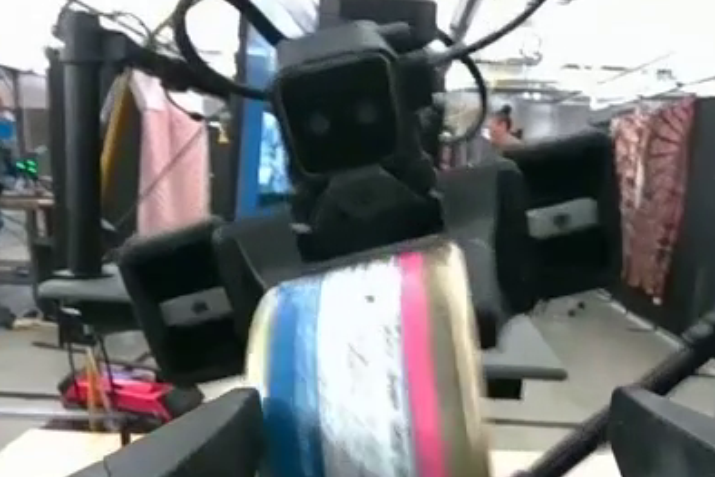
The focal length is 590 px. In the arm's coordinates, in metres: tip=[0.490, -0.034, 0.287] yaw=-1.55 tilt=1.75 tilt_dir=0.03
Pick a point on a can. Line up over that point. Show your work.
Can: pixel (371, 428)
Going straight down, the gripper lands at: (438, 410)
Error right in the picture ≈ -0.012 m
Error up in the picture ≈ -0.005 m
Picture right, in the arm's axes = (cos(yaw), sin(yaw)) = (cos(-1.55), sin(-1.55)) = (0.021, -1.000)
Picture up, in the arm's axes = (-sin(yaw), cos(yaw)) = (1.000, 0.021)
Move = error right · picture right + error up · picture up = -0.012 · (0.021, -1.000) + (-0.005) · (1.000, 0.021) = (-0.005, 0.012) m
Target = tip + move = (0.490, -0.034) + (-0.005, 0.012) = (0.485, -0.022) m
Length of the move = √((-0.005)² + 0.012²) = 0.013 m
Lined up to begin with (within 0.02 m)? 0.013 < 0.02, so yes
